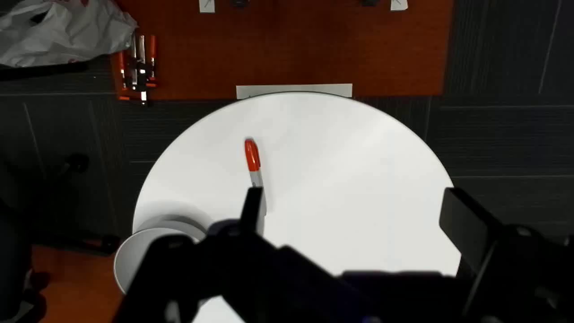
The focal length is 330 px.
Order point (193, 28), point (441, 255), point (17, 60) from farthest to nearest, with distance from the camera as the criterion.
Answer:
point (193, 28) → point (17, 60) → point (441, 255)

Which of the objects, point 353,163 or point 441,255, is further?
point 441,255

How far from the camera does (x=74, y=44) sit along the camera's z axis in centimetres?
91.7

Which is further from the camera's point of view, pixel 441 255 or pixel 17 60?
pixel 17 60

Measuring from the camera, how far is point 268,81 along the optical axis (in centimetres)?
121.9

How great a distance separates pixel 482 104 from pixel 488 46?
0.212m

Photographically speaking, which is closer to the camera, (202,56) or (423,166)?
(423,166)

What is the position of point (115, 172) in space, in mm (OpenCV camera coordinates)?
(-721, 40, 1358)

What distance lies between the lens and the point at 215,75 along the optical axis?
3.963 ft

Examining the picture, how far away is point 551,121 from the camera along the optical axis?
1285 mm

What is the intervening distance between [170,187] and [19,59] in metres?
0.764

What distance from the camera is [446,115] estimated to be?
4.173 ft

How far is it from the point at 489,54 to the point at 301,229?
1.061m

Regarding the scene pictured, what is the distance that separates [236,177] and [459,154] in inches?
42.94

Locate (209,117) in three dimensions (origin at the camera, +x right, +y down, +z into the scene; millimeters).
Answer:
(-127, -71, 514)

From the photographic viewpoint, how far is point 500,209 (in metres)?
1.408

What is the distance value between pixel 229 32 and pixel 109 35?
37.9 centimetres

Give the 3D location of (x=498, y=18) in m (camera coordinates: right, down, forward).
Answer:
(0.731, -0.508, 1.158)

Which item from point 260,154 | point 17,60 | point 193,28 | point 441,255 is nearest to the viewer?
point 260,154

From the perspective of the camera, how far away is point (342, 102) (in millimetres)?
514

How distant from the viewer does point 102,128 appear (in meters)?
1.293

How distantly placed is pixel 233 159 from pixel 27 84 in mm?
1159

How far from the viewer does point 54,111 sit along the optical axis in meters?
1.270
